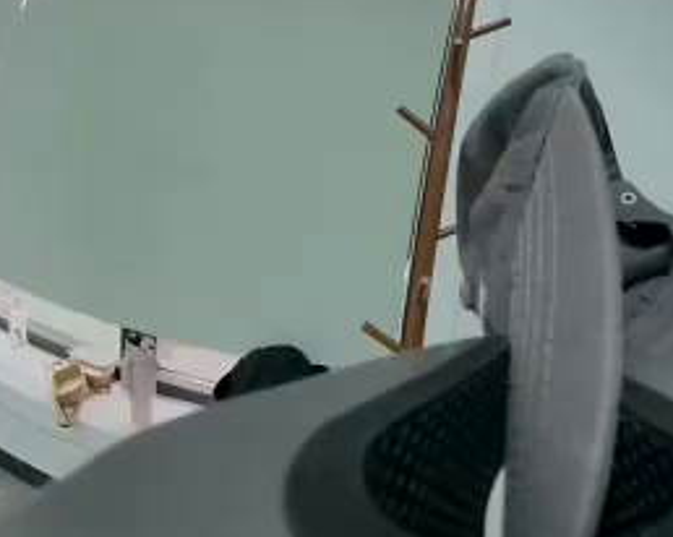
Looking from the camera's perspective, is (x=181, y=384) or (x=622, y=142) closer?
(x=622, y=142)

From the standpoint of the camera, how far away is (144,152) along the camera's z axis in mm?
1311

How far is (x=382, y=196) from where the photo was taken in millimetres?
1218

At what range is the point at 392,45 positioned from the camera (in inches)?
44.33

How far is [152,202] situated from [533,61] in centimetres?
125.2

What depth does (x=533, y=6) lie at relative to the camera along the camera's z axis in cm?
84.4

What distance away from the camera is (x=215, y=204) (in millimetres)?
1302

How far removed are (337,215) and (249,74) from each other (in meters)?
0.526

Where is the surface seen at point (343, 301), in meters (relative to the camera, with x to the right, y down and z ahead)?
(0.019, 0.100, 1.297)

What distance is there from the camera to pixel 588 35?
2.727 ft

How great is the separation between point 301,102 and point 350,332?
726 mm

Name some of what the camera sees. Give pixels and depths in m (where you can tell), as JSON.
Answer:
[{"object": "coat rack", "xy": [439, 149], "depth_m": 0.636}, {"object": "brim", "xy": [556, 374]}]

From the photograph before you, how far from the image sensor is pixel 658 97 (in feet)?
2.708

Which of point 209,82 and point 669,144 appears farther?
point 209,82

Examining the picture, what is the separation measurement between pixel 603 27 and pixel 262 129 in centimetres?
111.6

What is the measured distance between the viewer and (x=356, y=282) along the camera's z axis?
1279mm

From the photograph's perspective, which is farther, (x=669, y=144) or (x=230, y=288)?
(x=230, y=288)

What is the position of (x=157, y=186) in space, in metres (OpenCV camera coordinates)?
(-0.580, -0.233, 1.322)
